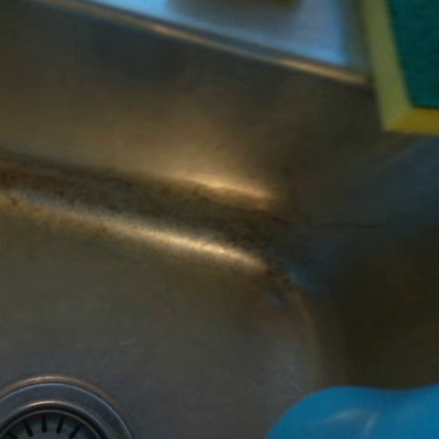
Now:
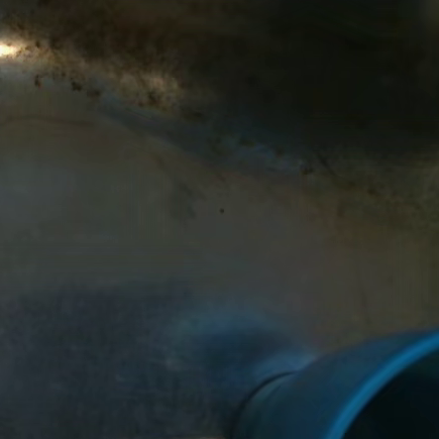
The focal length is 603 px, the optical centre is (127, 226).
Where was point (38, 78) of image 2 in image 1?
out of view
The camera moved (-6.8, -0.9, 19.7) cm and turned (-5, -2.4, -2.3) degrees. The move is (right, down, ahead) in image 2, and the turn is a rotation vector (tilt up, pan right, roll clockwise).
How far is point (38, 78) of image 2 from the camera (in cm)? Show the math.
In image 1: out of view, so can't triangulate
Depth ≈ 21.0 cm
